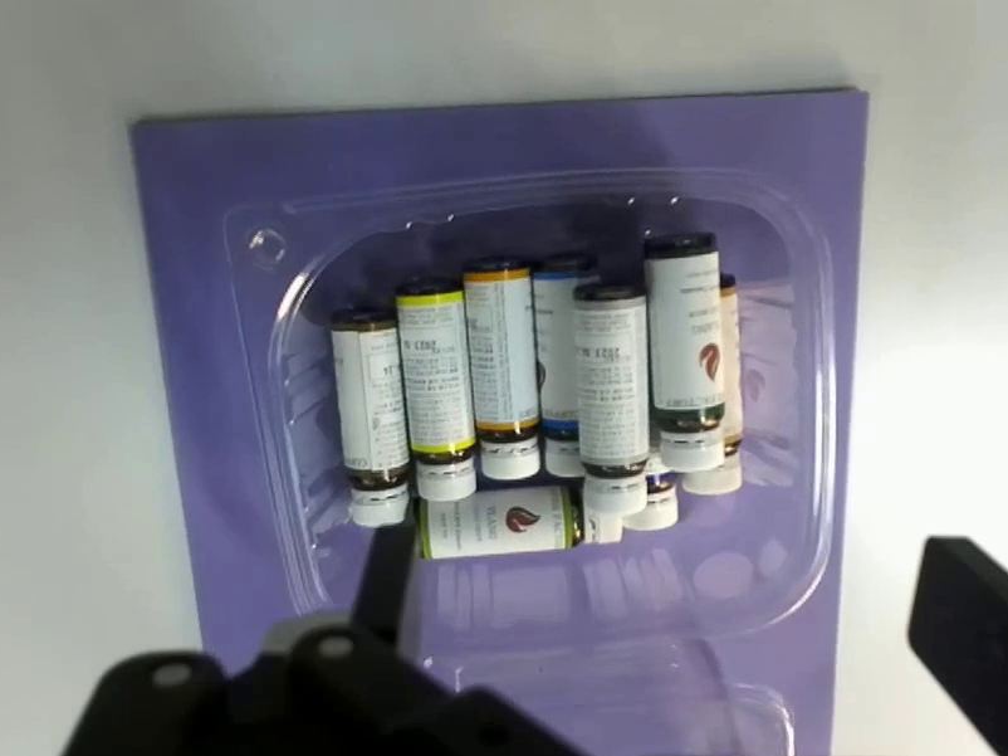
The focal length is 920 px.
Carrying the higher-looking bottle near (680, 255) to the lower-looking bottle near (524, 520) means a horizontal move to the left in the frame.
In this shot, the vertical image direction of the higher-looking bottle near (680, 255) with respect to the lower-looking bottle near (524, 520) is up.
